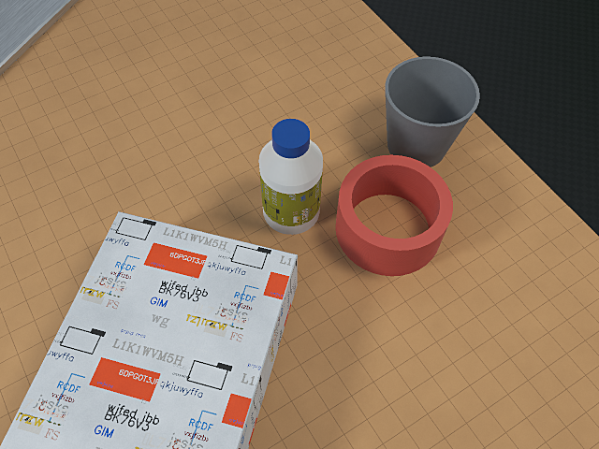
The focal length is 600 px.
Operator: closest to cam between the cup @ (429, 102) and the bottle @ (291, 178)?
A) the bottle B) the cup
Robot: A)
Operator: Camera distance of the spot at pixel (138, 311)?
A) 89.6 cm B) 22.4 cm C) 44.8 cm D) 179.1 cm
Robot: C)
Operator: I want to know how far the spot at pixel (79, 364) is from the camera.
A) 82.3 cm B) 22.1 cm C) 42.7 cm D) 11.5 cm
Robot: C)
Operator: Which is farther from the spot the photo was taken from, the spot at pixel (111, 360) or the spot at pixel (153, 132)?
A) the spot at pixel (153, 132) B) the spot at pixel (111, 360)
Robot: A)
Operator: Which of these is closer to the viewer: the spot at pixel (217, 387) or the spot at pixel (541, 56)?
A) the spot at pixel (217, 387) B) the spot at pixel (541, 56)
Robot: A)
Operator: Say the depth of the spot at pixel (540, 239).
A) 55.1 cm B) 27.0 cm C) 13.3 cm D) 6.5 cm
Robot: A)
